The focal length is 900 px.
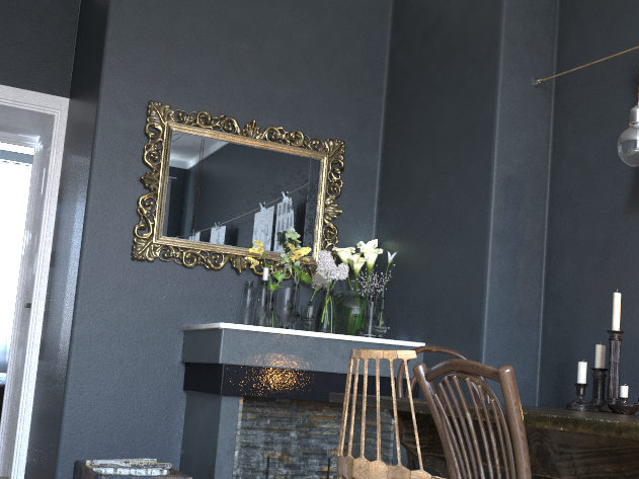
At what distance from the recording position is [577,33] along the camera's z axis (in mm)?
3934

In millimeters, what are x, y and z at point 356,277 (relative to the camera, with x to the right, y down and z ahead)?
(189, 193, 4488)

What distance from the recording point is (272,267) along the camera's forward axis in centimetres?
453

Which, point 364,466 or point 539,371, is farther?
point 539,371

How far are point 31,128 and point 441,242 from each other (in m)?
3.07

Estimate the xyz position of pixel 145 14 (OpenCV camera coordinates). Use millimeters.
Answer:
(-838, -1085, 4462)

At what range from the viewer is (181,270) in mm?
4389

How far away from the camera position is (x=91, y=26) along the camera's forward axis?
16.0 ft

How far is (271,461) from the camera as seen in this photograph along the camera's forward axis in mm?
4415

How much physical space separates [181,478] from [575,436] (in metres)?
2.05

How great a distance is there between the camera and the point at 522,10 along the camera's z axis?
4.01 meters

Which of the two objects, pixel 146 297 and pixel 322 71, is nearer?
pixel 146 297

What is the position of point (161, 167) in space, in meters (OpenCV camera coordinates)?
(-0.75, -0.34, 4.37)

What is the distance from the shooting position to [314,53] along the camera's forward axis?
4.81 m

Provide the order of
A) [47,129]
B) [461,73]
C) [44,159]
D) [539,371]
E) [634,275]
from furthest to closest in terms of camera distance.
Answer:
[44,159]
[47,129]
[461,73]
[539,371]
[634,275]

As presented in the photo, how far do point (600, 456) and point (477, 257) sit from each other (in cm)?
192

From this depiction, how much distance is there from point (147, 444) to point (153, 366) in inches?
14.3

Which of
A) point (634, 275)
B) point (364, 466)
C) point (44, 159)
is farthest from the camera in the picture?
point (44, 159)

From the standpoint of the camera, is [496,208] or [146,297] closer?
[496,208]

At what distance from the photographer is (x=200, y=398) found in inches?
162

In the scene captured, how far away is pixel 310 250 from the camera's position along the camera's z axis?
4499mm

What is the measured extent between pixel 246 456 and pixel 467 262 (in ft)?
4.76

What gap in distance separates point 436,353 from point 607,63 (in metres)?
1.47
